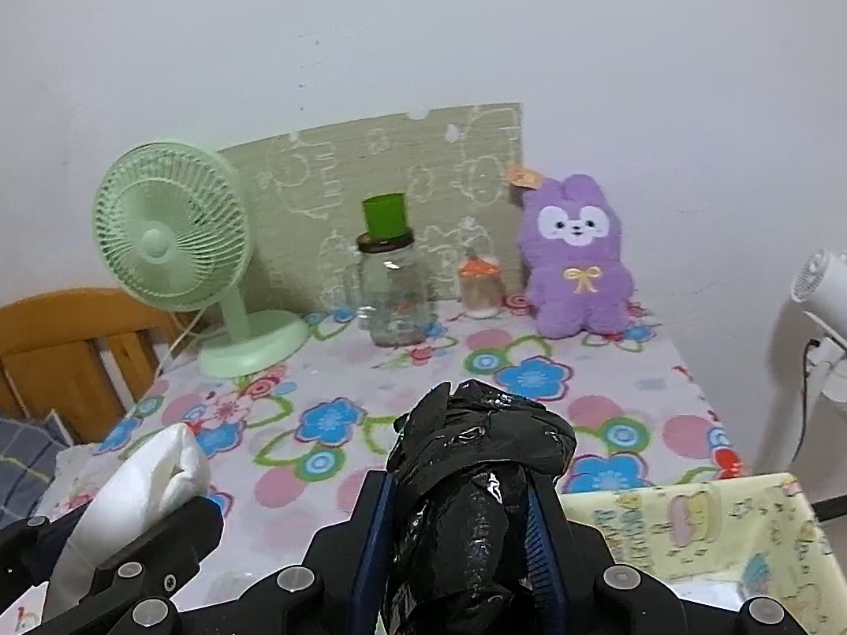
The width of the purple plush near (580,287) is 11.7 cm.
